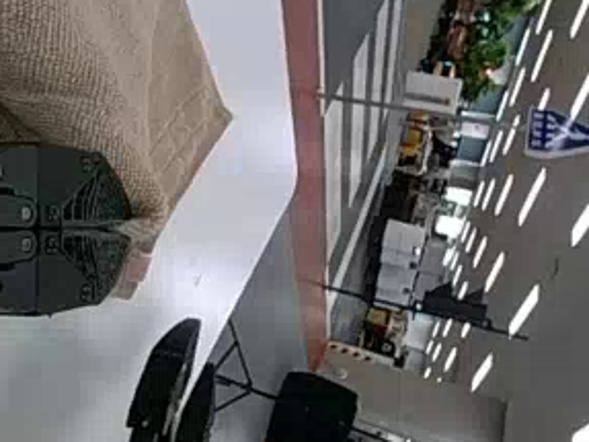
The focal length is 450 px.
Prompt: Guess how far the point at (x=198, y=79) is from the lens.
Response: 0.41 m

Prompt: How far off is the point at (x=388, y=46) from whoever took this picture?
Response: 5.82 m

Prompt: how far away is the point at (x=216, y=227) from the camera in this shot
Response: 0.57 m

